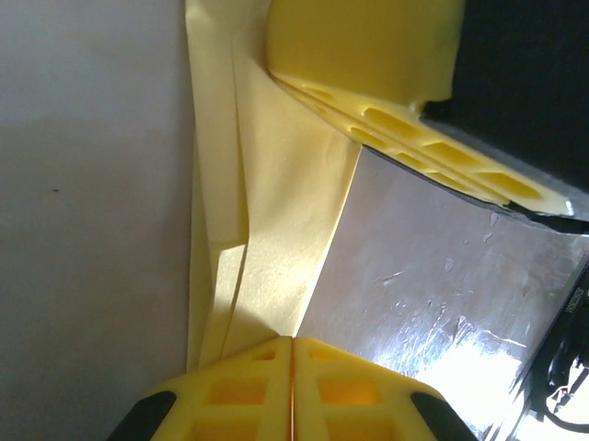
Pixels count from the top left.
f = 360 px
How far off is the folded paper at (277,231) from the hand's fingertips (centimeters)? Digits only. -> 3.3
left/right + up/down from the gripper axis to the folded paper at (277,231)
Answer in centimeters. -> left by 0.3, up by 3.2
